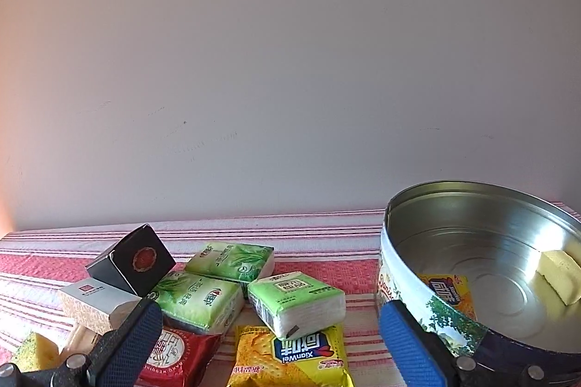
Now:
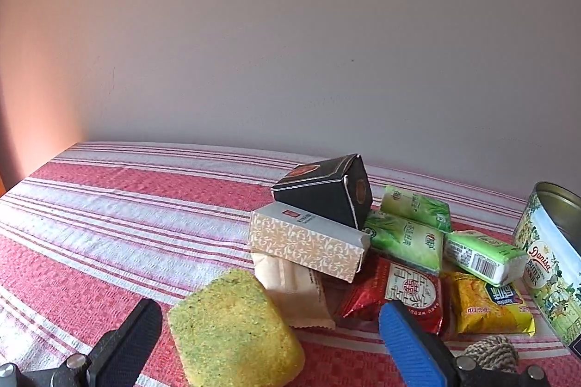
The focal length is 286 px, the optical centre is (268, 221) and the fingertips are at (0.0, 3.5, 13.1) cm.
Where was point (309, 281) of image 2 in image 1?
[90, 342]
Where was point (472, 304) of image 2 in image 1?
[240, 363]
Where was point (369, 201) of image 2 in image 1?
[165, 264]
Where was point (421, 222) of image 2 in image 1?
[218, 276]
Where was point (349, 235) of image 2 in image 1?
[113, 302]
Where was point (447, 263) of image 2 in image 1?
[251, 315]
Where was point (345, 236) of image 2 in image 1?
[108, 303]
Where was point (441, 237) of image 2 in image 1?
[235, 289]
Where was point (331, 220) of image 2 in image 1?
[118, 289]
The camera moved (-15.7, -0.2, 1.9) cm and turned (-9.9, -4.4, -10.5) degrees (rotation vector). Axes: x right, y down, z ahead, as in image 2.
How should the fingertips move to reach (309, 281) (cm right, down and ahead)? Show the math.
Same point in image 1: (90, 342)
Lens distortion: too large to triangulate
Depth by eye ≈ 17.3 cm
Right of the camera ≈ 2.5 cm
Down from the camera ≈ 3.8 cm
From the fingertips = (right, down, depth) - fingertips = (2.5, 3.8, 17.3) - (0.0, 3.5, 13.1) = (2.5, 0.3, 4.2) cm
Is that point where the fingertips would close? no
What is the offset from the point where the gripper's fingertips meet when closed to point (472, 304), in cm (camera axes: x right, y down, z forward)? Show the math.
Same point in image 1: (240, 363)
Lens distortion: too large to triangulate
Depth by eye ≈ 15.3 cm
Right of the camera ≈ 13.9 cm
Down from the camera ≈ 5.7 cm
From the fingertips = (right, down, depth) - fingertips = (13.9, 5.7, 15.3) - (0.0, 3.5, 13.1) = (13.9, 2.2, 2.2) cm
Is that point where the fingertips would close? no
